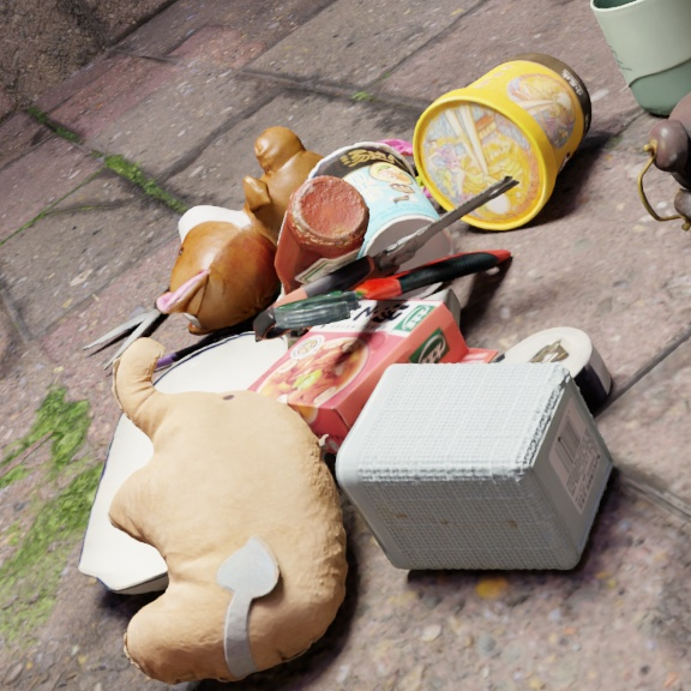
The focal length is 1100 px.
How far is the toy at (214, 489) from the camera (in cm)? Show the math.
Opposite edges: (153, 338), (153, 680)
True size across the view ≈ 20.4 cm
Size in the image = 680 − 338 = 342 px
Distance from the camera = focal length × true size / size in the image = 1100 × 20.4 / 342 = 65.6 cm
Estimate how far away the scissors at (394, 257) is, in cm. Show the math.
Opposite edges: (253, 328), (517, 185)
True size across the view ≈ 21.4 cm
Size in the image = √((517 − 253)² + (328 − 185)²) = 300 px
Distance from the camera = focal length × true size / size in the image = 1100 × 21.4 / 300 = 78.5 cm
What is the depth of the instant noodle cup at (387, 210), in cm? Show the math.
Opposite edges: (345, 145), (416, 264)
True size across the view ≈ 11.2 cm
Size in the image = √((416 − 345)² + (264 − 145)²) = 139 px
Distance from the camera = focal length × true size / size in the image = 1100 × 11.2 / 139 = 88.6 cm
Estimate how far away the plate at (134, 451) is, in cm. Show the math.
Opposite edges: (245, 332), (111, 591)
True size across the view ≈ 21.4 cm
Size in the image = √((245 − 111)² + (591 − 332)²) = 292 px
Distance from the camera = focal length × true size / size in the image = 1100 × 21.4 / 292 = 80.6 cm
